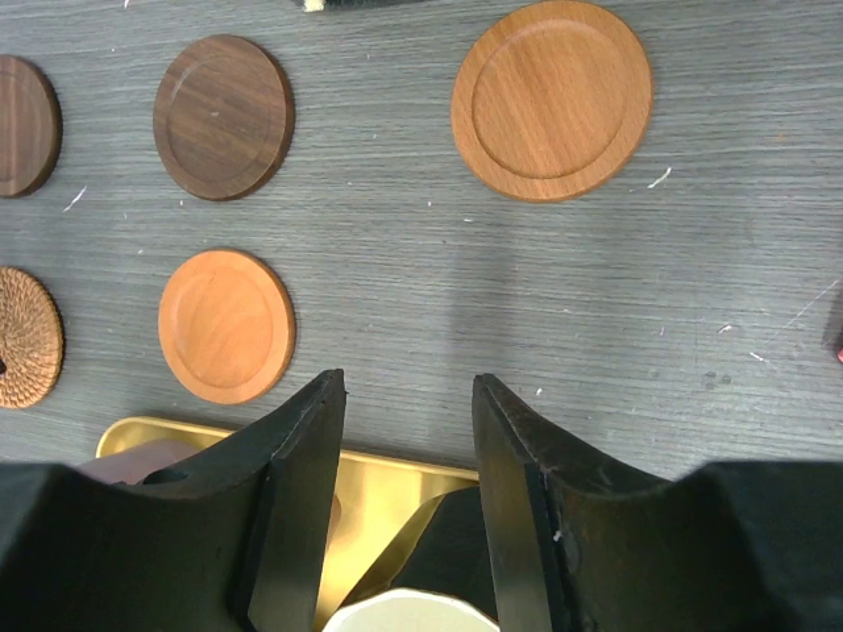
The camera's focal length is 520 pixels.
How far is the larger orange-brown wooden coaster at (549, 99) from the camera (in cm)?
23.0
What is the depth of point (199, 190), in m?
0.291
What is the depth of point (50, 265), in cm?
33.8
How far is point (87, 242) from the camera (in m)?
0.327
